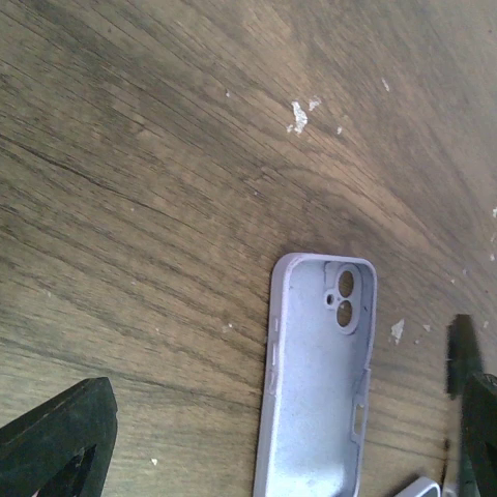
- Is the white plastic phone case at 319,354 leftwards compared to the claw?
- No.
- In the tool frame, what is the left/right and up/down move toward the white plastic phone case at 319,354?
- Move the gripper 0.018 meters to the right and 0.076 meters down.
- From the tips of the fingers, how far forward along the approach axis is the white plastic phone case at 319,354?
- Still 0.110 meters.
